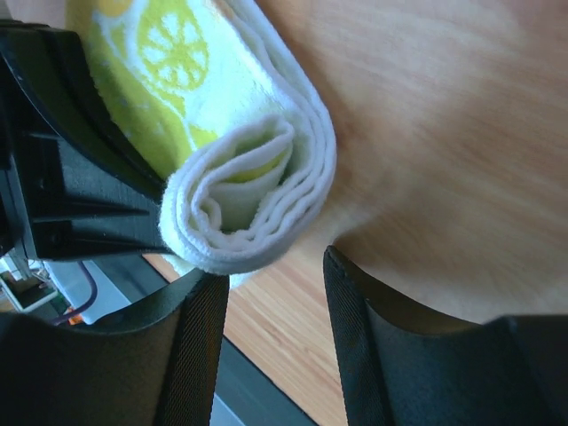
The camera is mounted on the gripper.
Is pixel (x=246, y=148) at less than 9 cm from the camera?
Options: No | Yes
No
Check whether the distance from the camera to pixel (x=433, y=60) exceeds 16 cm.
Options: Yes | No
No
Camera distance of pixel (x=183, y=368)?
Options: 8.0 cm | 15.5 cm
8.0 cm
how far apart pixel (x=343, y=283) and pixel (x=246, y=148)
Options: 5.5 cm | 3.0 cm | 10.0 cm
5.5 cm
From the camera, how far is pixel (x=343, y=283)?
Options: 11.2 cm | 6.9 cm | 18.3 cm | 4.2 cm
11.2 cm
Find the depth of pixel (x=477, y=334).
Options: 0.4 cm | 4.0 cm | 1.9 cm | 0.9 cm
4.0 cm
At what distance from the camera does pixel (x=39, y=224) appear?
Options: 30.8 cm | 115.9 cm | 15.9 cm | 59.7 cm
15.9 cm
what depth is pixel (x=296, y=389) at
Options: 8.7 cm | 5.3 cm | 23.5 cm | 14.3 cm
23.5 cm
